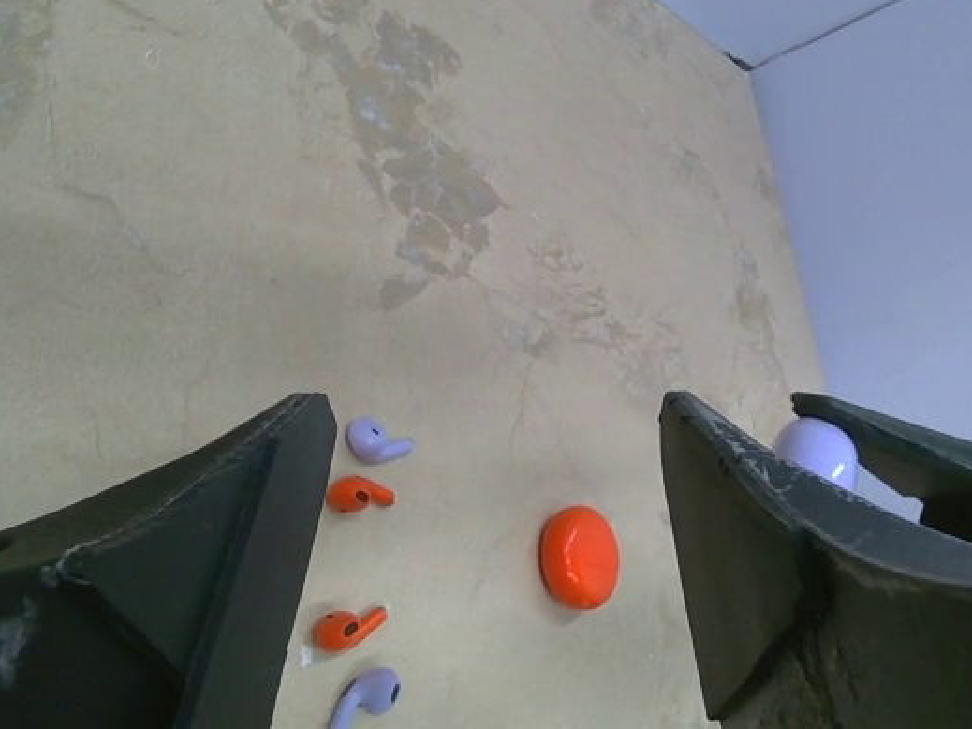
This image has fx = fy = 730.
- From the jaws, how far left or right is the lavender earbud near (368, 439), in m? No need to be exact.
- left by 0.06m
